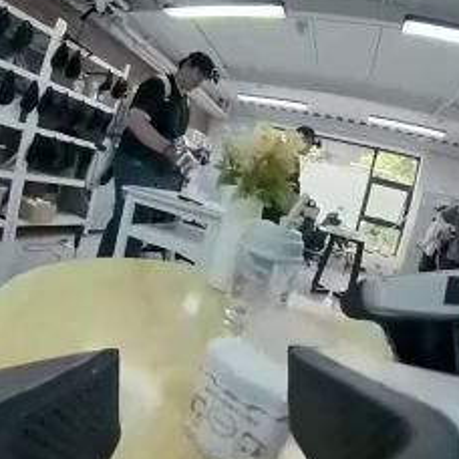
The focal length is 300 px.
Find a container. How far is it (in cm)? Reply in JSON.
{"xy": [268, 258], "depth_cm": 40.3}
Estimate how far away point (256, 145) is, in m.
0.46
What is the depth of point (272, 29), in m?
3.31
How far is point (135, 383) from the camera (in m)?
0.24
